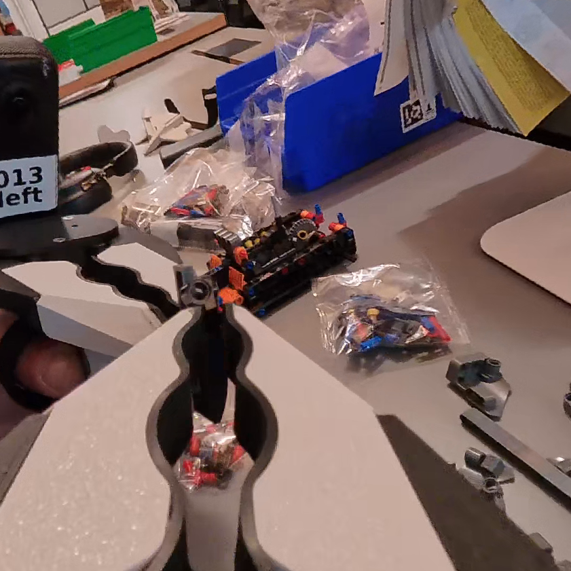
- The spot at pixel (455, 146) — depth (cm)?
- 59.6 cm
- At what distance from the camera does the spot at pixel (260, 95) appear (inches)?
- 28.5 in
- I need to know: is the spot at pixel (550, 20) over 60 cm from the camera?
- No
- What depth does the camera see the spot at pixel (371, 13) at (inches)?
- 22.2 in
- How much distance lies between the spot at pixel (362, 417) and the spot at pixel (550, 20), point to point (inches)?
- 18.3 in
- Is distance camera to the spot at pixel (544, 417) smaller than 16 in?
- Yes
